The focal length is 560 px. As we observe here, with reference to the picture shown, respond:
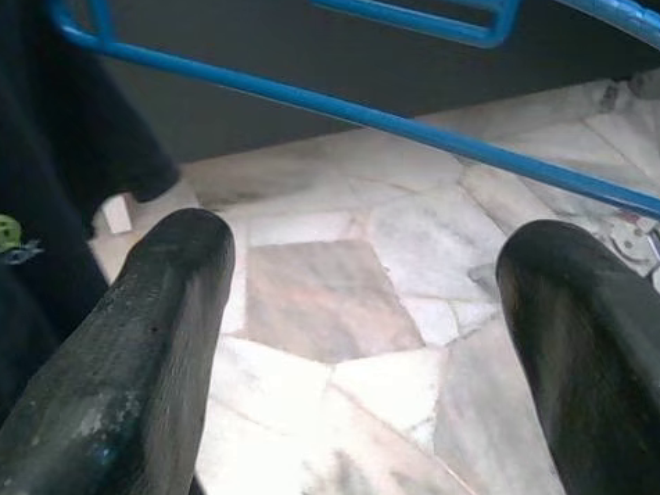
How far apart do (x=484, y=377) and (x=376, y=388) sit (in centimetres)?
17.2

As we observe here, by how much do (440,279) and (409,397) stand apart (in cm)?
23.4

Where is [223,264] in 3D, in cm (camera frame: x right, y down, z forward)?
(-1.8, 0.3, 9.7)

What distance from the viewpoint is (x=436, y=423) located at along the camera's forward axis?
0.818 meters

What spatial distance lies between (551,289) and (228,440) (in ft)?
2.516

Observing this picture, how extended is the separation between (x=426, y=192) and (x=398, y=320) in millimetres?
322

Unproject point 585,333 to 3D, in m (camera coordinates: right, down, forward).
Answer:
(0.033, 0.011, 0.072)

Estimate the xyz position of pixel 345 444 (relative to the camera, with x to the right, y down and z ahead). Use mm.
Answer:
(22, 275, 789)

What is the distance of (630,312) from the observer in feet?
0.225

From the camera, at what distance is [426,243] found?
104.1 centimetres

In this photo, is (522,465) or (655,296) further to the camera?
(522,465)

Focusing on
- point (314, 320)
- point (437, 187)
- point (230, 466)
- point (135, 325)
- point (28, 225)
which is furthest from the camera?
point (437, 187)

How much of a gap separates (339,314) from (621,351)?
869mm

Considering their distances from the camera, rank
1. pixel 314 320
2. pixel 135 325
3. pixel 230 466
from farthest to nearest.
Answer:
1. pixel 314 320
2. pixel 230 466
3. pixel 135 325

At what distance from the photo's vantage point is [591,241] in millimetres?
87

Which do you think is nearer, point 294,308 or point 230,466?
point 230,466

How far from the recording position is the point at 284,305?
93.2 centimetres

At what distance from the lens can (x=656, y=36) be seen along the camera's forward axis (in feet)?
0.491

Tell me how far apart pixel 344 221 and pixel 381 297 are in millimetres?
186

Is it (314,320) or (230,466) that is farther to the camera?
(314,320)

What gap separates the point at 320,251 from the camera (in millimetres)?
1014

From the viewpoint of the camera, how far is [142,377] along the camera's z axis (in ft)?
0.193

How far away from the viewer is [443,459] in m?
0.784
